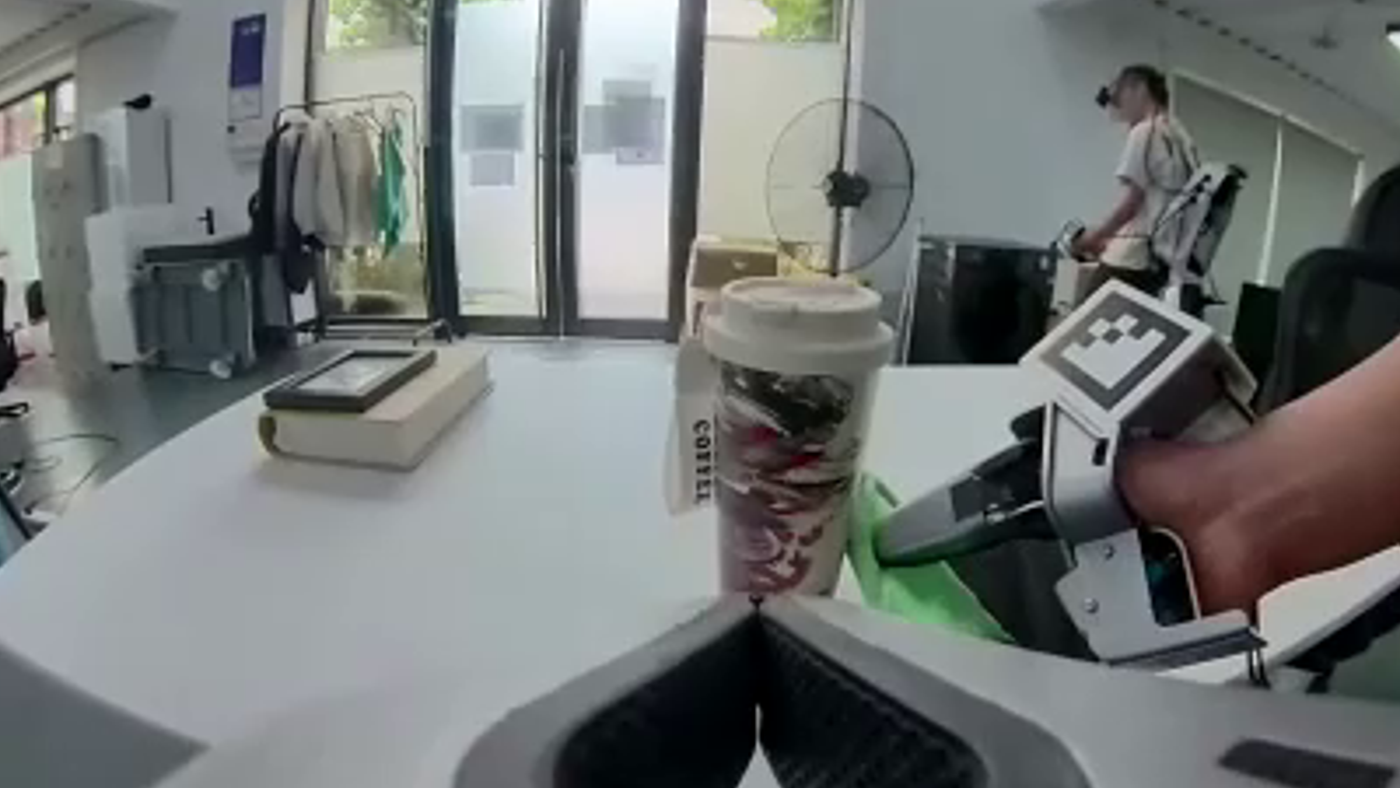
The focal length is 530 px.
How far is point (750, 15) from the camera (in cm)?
301.6
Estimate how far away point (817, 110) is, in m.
2.908
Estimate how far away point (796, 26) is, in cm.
306.0
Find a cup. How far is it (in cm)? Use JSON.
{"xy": [789, 443], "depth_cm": 22.6}
